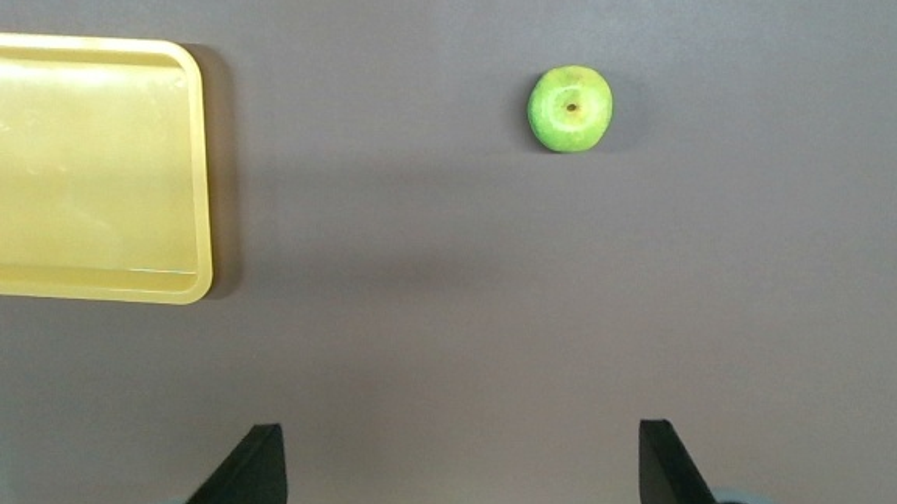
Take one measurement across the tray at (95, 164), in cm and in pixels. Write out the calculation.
Physical span: about 26.0 cm
Edges: (105, 39), (105, 299)
Apparent span = 299 - 39 = 260 px
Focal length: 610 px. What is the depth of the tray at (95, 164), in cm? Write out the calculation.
Depth = focal length * physical span / apparent span = 610 * 26.0 / 260 = 61.0 cm
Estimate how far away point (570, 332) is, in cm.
63.8
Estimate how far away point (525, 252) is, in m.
0.62
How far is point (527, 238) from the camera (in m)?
0.62
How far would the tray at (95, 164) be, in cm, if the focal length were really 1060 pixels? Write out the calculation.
Depth = focal length * physical span / apparent span = 1060 * 26.0 / 260 = 106.0 cm
